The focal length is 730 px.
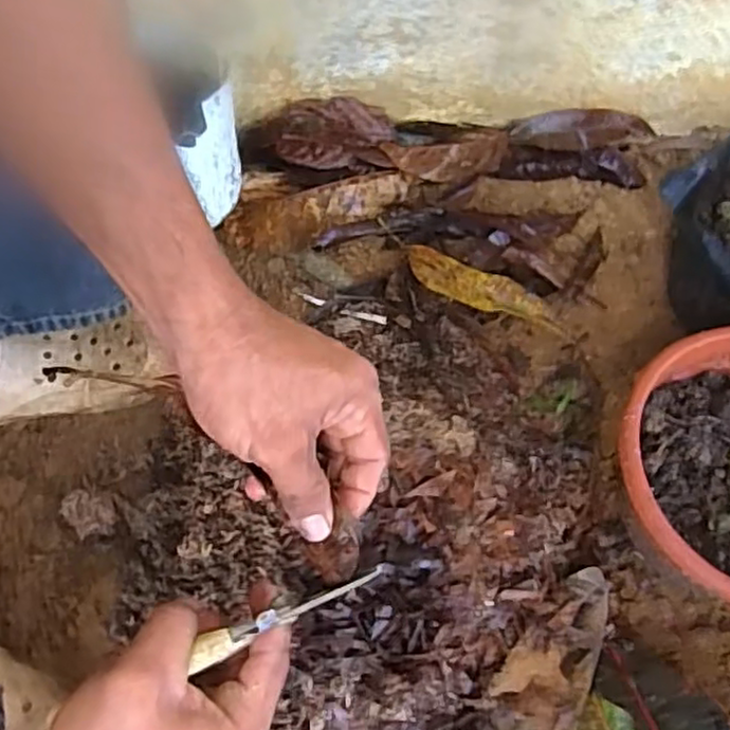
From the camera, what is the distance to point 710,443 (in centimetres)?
50.1

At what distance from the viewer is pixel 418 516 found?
53.0cm

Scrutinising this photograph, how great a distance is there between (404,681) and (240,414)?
0.915 feet

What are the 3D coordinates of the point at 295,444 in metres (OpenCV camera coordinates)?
(-0.029, 0.034, 0.317)

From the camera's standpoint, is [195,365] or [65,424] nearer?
[195,365]

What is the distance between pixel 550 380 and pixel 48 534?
440 mm

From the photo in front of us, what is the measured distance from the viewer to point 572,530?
577mm

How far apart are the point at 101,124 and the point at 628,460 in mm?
375

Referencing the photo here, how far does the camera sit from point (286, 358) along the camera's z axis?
1.023 feet

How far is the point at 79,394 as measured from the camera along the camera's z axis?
59.3cm

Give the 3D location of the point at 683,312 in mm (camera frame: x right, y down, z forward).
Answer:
(286, -47, 637)

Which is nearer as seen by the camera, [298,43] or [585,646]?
[585,646]

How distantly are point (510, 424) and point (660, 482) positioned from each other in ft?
0.483

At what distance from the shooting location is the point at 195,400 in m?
0.311

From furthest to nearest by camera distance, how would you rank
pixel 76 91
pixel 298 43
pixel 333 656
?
1. pixel 298 43
2. pixel 333 656
3. pixel 76 91

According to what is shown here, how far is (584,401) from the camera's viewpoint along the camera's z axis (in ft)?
2.088

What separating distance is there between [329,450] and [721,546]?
11.17 inches

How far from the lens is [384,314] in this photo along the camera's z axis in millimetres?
647

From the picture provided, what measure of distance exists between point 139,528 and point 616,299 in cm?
46.2

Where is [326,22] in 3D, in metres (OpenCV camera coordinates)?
(-0.031, -0.282, 0.596)

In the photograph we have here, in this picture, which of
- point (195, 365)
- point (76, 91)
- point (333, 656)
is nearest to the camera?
point (76, 91)

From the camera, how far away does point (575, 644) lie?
1.744ft

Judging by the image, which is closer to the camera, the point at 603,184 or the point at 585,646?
the point at 585,646
